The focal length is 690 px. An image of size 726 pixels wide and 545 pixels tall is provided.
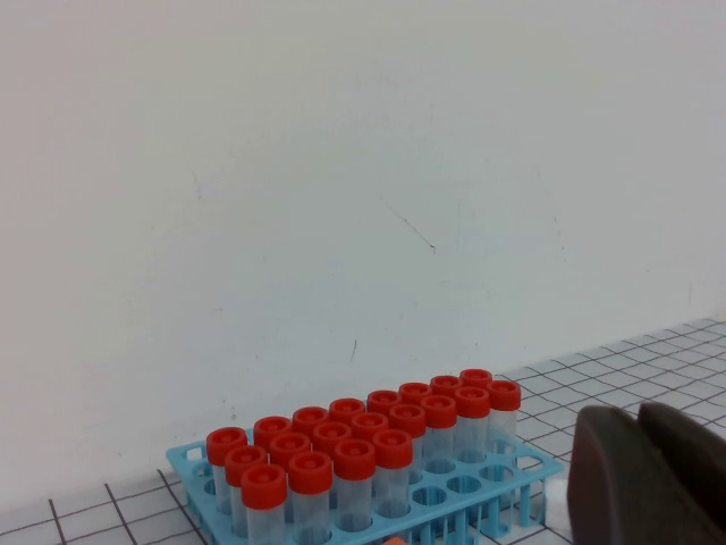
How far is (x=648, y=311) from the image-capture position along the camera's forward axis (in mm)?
1101

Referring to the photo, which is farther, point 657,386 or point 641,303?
point 641,303

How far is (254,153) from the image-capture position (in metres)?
0.705

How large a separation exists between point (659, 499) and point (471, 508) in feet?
1.656

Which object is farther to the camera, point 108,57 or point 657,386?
point 657,386

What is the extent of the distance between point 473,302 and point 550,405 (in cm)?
16.1

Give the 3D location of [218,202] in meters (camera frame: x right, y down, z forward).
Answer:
(-0.148, -0.078, 0.695)

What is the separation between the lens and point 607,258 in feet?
3.359

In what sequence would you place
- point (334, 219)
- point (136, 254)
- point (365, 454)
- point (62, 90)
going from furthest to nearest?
point (334, 219) > point (136, 254) > point (62, 90) > point (365, 454)

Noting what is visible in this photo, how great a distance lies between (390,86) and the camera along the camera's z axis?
77.4 centimetres

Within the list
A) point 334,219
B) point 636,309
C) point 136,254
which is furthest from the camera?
point 636,309

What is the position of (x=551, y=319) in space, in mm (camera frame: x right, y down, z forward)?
(266, 57, 991)

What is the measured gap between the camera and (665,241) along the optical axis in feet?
3.563

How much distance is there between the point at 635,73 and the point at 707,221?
0.309m

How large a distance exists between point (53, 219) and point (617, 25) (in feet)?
2.465

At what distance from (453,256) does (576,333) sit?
10.88 inches

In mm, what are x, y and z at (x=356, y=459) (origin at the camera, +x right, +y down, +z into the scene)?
(-6, 125, 481)

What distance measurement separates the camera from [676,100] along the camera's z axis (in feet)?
3.379

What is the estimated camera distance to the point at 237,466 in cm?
47.9

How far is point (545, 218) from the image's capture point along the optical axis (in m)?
0.942

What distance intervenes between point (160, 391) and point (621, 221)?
69.5cm

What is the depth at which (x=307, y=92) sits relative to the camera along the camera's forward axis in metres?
0.723

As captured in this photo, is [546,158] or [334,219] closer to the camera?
[334,219]
